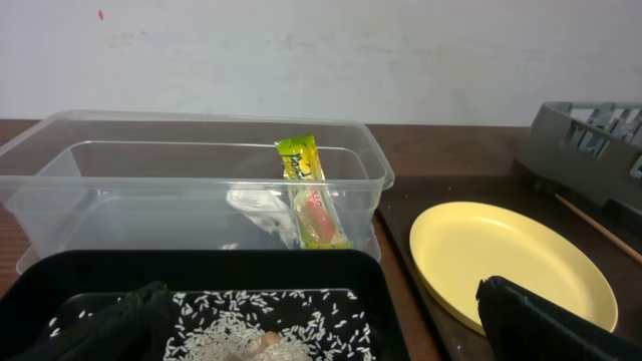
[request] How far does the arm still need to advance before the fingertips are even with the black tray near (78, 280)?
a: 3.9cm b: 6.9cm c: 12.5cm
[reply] c
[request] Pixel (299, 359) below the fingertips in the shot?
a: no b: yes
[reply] b
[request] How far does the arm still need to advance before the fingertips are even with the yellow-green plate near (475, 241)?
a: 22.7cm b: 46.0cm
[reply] a
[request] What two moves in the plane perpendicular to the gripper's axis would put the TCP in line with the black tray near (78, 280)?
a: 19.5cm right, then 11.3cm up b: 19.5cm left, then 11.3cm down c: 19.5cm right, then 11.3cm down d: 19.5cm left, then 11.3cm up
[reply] b
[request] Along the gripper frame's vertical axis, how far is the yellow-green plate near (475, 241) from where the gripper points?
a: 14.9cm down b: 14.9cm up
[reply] a
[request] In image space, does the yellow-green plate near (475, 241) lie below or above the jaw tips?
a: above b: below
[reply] a
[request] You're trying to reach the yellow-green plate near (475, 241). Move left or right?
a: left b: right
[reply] b
